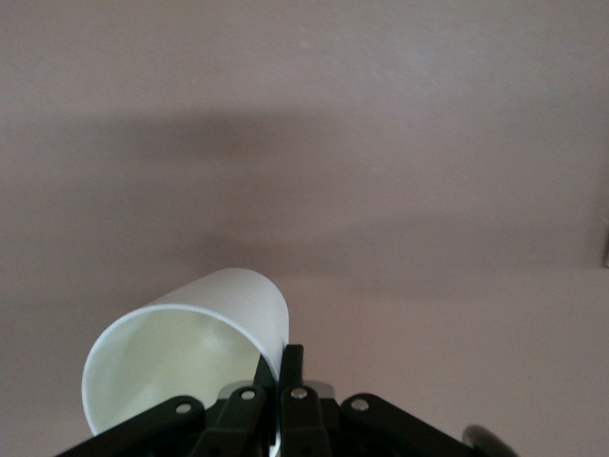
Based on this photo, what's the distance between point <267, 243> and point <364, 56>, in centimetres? roughly 15.4 cm
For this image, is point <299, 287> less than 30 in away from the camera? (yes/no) yes
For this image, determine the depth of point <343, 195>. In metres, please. roughly 0.281 m
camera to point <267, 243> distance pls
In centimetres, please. roughly 29.4 cm
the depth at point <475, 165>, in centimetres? roughly 27.3 cm
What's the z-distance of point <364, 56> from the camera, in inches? roughly 9.8 in
